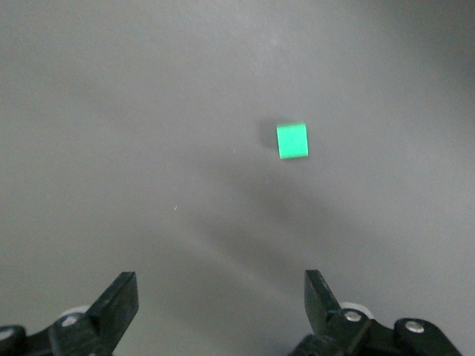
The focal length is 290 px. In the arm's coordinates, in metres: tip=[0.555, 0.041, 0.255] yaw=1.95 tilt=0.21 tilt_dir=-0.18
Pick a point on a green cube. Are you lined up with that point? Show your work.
Green cube: at (293, 140)
Spot straight below the gripper: (252, 178)
Error right in the image ≈ 0.055 m
Error up in the image ≈ 0.054 m
Image right, in the arm's axes = (cos(yaw), sin(yaw)) = (cos(1.95), sin(1.95)) = (-0.370, 0.929)
Image up, in the arm's axes = (-sin(yaw), cos(yaw)) = (-0.929, -0.370)
Move = error right × image right + error up × image up = 0.055 × (-0.370, 0.929) + 0.054 × (-0.929, -0.370) = (-0.071, 0.031) m
New position = tip + move = (0.555, 0.041) + (-0.071, 0.031) = (0.484, 0.072) m
Distance to move = √((-0.071)² + 0.031²) = 0.077 m
Lined up (within 0.02 m)? 0.077 ≥ 0.02, so no
